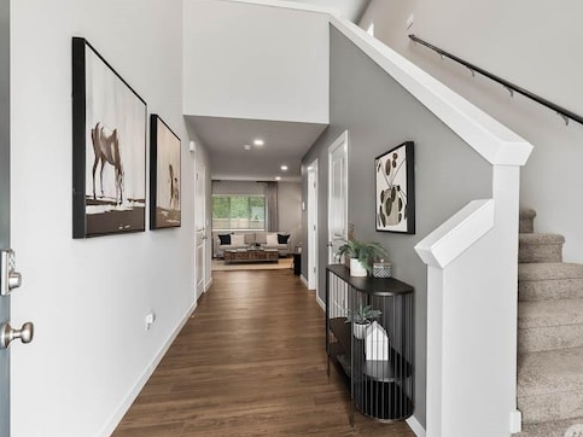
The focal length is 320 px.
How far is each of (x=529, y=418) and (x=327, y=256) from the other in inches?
115

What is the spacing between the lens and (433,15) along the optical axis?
3547mm

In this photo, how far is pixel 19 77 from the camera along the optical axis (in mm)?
1207

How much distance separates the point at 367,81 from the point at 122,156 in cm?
187

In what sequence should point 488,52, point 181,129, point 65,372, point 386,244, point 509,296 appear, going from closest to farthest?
point 509,296
point 65,372
point 386,244
point 488,52
point 181,129

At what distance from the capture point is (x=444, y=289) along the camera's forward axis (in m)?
1.12

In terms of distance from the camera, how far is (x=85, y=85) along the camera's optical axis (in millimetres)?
1533

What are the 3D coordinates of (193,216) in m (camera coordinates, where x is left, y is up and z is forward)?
(1.26, 0.03, 4.35)

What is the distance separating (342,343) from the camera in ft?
7.40

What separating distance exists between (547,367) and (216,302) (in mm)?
4109

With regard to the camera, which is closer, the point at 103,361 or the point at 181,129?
the point at 103,361

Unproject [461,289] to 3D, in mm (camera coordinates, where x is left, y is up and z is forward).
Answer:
(-652, -268, 1135)

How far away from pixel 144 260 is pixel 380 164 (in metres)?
1.86

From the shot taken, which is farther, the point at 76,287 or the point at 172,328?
the point at 172,328

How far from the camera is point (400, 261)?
78.1 inches

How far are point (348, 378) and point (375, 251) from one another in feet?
3.06

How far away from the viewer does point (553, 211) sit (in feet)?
7.04

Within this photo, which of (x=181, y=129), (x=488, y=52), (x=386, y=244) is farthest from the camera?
(x=181, y=129)

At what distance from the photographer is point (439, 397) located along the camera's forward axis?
1147 millimetres

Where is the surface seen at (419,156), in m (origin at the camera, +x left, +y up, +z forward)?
(-0.74, 0.36, 1.73)

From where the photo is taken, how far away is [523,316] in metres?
1.55

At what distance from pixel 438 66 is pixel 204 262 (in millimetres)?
4502

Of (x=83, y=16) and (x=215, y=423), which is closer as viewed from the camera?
(x=83, y=16)
